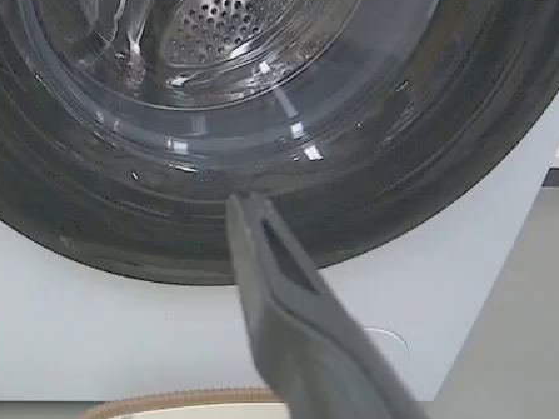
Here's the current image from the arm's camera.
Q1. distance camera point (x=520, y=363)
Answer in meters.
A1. About 0.897 m

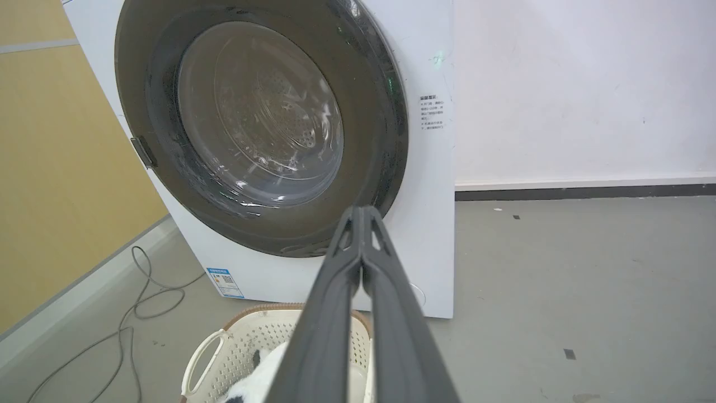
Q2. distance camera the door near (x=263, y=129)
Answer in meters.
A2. About 0.503 m

